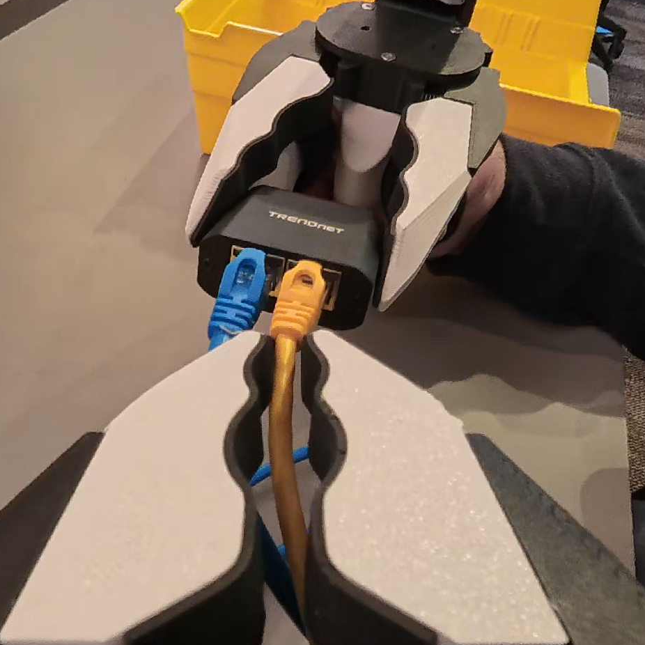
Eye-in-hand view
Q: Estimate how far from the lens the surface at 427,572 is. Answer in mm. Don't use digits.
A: sixty-eight millimetres
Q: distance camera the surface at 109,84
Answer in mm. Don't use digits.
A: five hundred nine millimetres
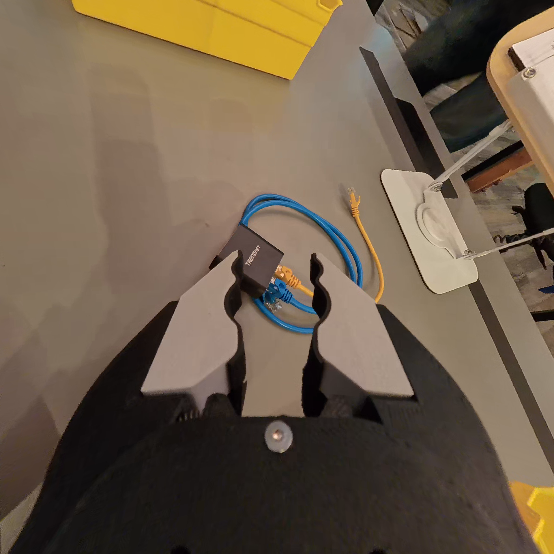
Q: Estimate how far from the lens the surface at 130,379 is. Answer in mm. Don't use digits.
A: sixty-five millimetres
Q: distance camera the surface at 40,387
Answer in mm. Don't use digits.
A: one hundred forty-eight millimetres
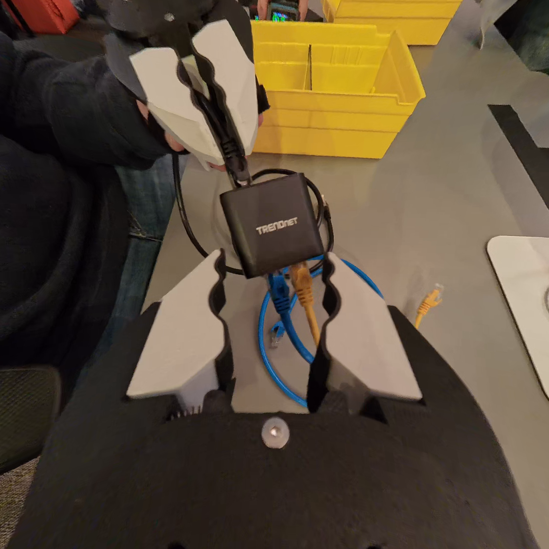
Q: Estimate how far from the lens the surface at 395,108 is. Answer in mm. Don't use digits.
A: three hundred twelve millimetres
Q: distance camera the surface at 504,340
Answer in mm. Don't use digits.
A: two hundred sixty-nine millimetres
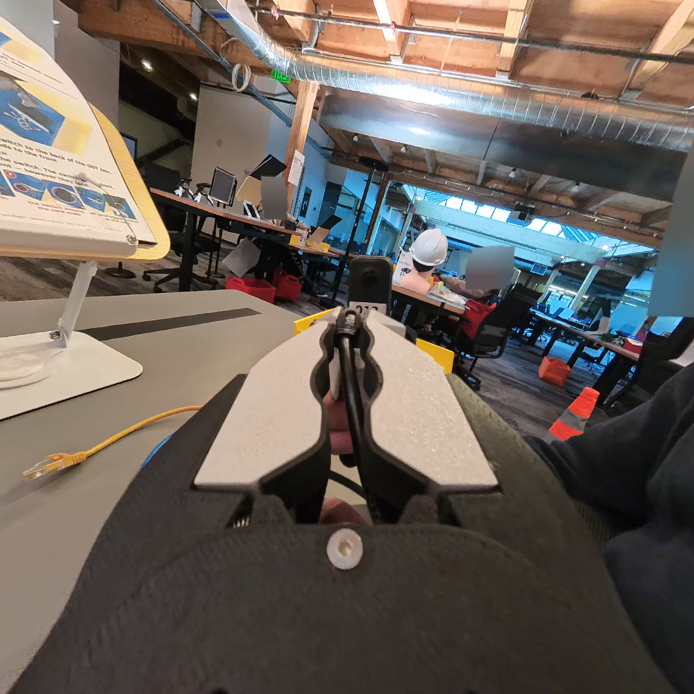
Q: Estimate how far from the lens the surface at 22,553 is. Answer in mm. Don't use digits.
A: one hundred ninety-five millimetres
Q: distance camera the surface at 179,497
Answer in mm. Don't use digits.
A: sixty millimetres
